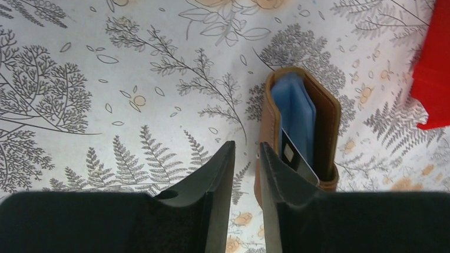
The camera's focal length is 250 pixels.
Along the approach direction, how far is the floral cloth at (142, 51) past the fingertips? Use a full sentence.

The floral cloth lies ahead of the gripper tips, along the gripper axis, by 4.8 cm.

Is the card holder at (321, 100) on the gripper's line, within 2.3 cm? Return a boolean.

False

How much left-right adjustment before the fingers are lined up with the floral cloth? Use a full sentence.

The left-right offset of the floral cloth with respect to the end effector is 6.5 cm left.

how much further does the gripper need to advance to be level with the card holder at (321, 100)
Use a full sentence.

The axial distance from the jaws to the card holder at (321, 100) is 2.0 cm.

